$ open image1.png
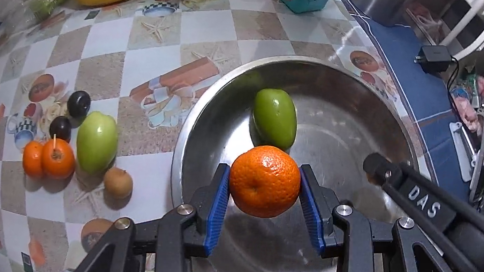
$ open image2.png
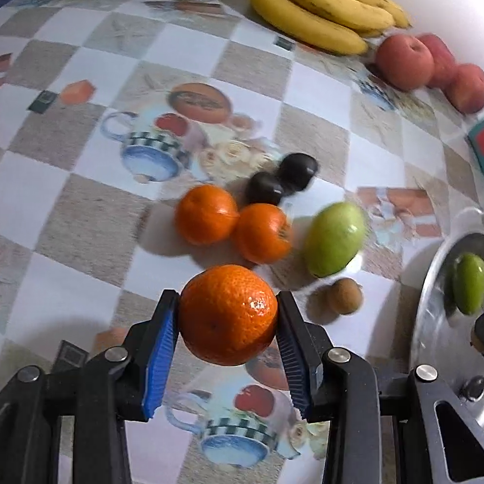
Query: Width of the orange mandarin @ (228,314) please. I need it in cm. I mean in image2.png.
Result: 3cm
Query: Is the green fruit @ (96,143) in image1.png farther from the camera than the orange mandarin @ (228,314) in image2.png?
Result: Yes
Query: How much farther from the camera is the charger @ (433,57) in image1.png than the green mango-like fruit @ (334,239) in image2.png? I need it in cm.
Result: 12cm
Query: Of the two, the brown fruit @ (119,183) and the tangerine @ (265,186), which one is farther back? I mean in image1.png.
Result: The brown fruit
